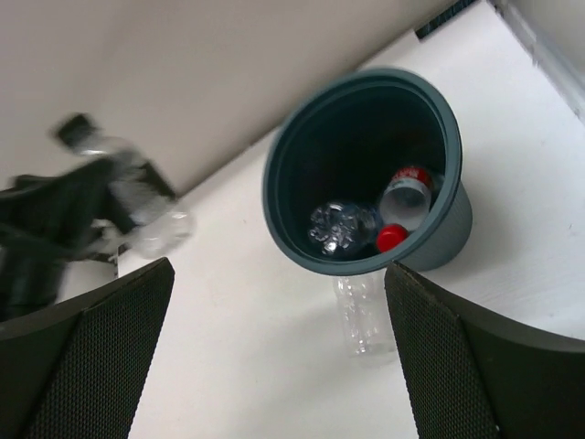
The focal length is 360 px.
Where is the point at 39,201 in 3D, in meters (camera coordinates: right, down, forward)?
(-0.197, -0.018, 0.276)

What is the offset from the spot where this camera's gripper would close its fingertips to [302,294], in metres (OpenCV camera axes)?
(0.024, 0.112, 0.520)

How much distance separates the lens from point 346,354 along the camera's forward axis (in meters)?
0.59

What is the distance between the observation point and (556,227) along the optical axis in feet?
1.52

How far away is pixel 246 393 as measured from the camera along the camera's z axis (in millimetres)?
693

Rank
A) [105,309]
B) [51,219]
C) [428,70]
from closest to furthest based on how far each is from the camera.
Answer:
[105,309] → [51,219] → [428,70]

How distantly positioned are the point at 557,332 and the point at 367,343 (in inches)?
10.00

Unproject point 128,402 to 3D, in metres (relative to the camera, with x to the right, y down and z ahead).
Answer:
(-0.052, 0.056, 0.111)

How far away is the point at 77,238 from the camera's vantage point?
0.934 ft

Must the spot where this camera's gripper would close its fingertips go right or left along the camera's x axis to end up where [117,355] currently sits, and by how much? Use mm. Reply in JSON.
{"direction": "left", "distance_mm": 45}

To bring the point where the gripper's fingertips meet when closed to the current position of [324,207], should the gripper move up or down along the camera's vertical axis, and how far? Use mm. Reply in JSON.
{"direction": "up", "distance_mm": 37}

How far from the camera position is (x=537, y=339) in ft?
0.23

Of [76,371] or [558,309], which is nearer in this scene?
[76,371]

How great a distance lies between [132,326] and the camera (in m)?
0.11

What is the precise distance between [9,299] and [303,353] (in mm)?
455

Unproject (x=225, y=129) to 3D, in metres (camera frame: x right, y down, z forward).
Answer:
(-0.149, -0.211, 0.788)

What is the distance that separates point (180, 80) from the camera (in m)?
0.65

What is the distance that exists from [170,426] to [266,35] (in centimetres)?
83.1

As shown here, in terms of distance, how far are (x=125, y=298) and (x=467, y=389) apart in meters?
0.10

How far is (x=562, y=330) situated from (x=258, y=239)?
0.53 m

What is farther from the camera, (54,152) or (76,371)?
(54,152)

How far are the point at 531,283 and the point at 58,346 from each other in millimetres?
534

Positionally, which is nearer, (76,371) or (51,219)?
(76,371)

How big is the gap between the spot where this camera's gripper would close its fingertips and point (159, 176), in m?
0.21

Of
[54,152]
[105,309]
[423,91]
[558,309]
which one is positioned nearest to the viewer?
[105,309]

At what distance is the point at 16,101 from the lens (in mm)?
603

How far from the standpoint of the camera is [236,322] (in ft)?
2.46
